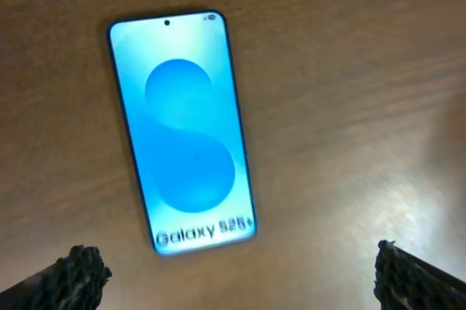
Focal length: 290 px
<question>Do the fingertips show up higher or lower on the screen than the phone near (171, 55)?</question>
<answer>The fingertips are lower in the image.</answer>
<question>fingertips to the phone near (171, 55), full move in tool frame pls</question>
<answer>That's 0.045 m to the left, 0.051 m up and 0.124 m forward.</answer>
